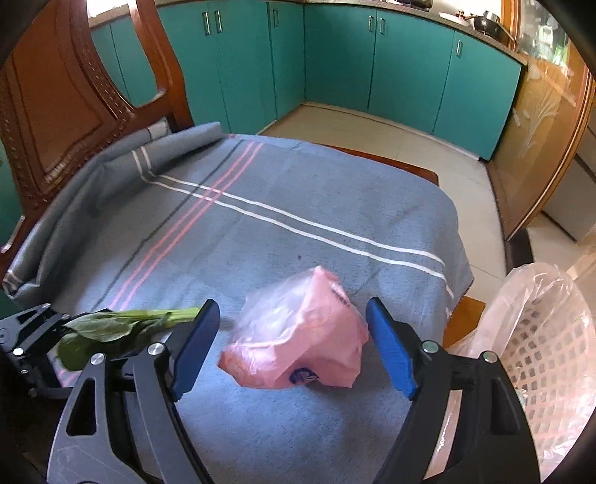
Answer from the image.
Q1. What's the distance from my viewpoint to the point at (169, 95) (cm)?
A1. Approximately 26.8 cm.

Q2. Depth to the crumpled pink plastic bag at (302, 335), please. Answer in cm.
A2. Approximately 8.7 cm.

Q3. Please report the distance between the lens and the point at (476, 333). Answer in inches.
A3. Approximately 3.6 in.

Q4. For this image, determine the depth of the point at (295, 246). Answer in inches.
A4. Approximately 7.5 in.

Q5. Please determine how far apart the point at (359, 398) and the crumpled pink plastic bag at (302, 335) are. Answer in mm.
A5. Approximately 75 mm.

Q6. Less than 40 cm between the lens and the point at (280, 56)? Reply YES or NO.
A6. NO.

